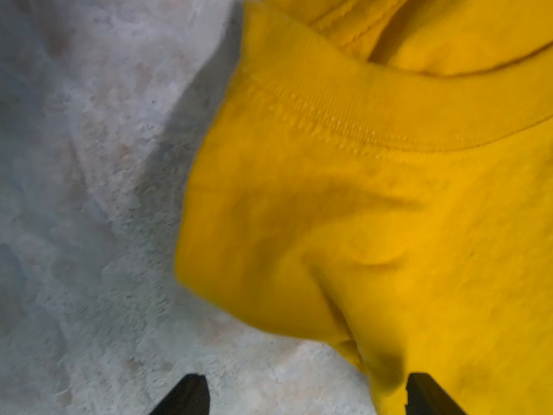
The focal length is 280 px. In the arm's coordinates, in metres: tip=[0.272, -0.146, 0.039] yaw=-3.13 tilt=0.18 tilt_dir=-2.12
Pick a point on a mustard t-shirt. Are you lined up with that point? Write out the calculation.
Mustard t-shirt: pixel (451, 196)
Where the gripper would land: (303, 343)
Error right in the picture ≈ 0.056 m
Error up in the picture ≈ 0.054 m
Picture right, in the arm's axes = (cos(yaw), sin(yaw)) = (cos(-3.13), sin(-3.13)) = (-1.000, -0.012)
Picture up, in the arm's axes = (-sin(yaw), cos(yaw)) = (0.012, -1.000)
Move = error right * picture right + error up * picture up = 0.056 * (-1.000, -0.012) + 0.054 * (0.012, -1.000) = (-0.055, -0.055) m
New position = tip + move = (0.272, -0.146) + (-0.055, -0.055) = (0.217, -0.201) m
Length of the move = sqrt((-0.055)^2 + (-0.055)^2) = 0.078 m
Lined up (within 0.02 m)? 0.078 >= 0.02, so no
